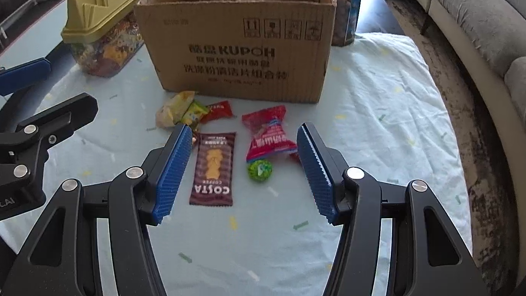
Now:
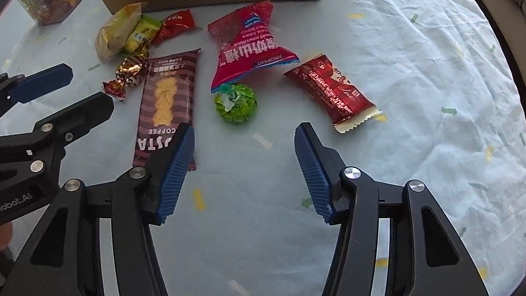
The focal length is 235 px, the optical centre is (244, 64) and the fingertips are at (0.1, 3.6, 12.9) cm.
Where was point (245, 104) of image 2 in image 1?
[266, 171]
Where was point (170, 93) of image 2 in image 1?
[217, 159]
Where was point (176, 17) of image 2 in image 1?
[219, 106]
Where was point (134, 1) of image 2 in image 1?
[189, 88]
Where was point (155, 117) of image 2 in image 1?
[207, 173]
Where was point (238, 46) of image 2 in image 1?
[264, 137]
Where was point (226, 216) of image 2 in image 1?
[249, 233]
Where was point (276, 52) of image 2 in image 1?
[286, 143]
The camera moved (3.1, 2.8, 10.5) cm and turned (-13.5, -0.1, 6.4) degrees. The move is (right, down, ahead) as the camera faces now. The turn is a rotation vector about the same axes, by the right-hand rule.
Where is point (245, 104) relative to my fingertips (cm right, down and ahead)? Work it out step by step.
Same point in image 1: (266, 171)
Lens distortion: too large to triangulate
Depth ≈ 13.3 cm
Right of the camera = (x - centre x) * depth / focal length = (245 - 244) * 13.3 / 235 = 0.1 cm
Down from the camera = (y - centre y) * depth / focal length = (104 - 64) * 13.3 / 235 = 2.3 cm
From the fingertips = (right, down, depth) - fingertips = (0.1, 2.3, 13.3) - (0.1, 3.6, 12.9) = (0.0, -1.3, 0.4) cm
Between the fingers? maybe
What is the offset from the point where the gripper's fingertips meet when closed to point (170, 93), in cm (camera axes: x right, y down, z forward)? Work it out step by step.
Same point in image 1: (217, 159)
Lens distortion: small
Without the rotation = (217, 159) rotated by (13.5, 0.1, -6.4) degrees = (226, 101)
Disparity in x = 226 - 170 = 56 px
Pixels from centre = 226 - 244 = -18 px
Depth = (focal length * move right - pixels from centre * move ahead) / disparity = (235 * 3.1 - (-18) * 10.5) / 56 = (728.5 - (-189)) / 56 = 917.5 / 56 = 16.4 cm
Right of the camera ≈ -5.4 cm
Down from the camera ≈ 2.1 cm
From the fingertips = (right, down, depth) - fingertips = (-5.4, 2.1, 16.4) - (0.1, 3.6, 12.9) = (-5.5, -1.5, 3.5) cm
Between the fingers? no
